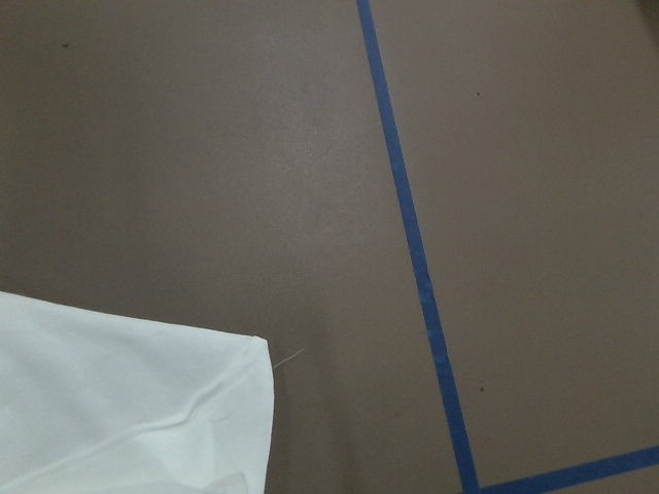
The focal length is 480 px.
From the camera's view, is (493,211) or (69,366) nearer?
(69,366)

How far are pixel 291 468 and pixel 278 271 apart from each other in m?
0.11

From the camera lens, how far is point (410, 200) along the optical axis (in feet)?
1.06

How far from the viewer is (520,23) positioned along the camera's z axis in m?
0.39

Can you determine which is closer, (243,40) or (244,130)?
(244,130)

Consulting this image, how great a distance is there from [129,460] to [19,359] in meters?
0.08

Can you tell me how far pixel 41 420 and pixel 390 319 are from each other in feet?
0.65

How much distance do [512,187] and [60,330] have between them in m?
0.30

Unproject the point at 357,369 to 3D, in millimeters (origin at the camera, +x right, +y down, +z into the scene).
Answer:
(16, 74, 281)

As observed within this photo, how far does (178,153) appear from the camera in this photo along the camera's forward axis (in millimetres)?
308

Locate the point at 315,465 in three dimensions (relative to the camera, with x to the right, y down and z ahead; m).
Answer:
(-0.008, 0.121, 0.261)

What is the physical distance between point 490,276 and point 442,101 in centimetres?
13.5

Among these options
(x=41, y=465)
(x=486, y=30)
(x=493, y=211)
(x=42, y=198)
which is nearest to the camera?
(x=41, y=465)

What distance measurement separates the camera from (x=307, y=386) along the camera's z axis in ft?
0.90

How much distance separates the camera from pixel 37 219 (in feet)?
0.92

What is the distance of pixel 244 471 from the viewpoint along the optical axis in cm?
24.9

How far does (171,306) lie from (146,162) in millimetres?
95

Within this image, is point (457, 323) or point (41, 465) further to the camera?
point (457, 323)

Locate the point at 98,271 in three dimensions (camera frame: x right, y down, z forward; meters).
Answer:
(-0.135, 0.015, 0.277)

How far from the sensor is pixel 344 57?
1.158ft

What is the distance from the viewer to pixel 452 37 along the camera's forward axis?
37.4 cm

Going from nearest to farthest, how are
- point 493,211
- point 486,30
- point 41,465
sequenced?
point 41,465 < point 493,211 < point 486,30

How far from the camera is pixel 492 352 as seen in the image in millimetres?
297
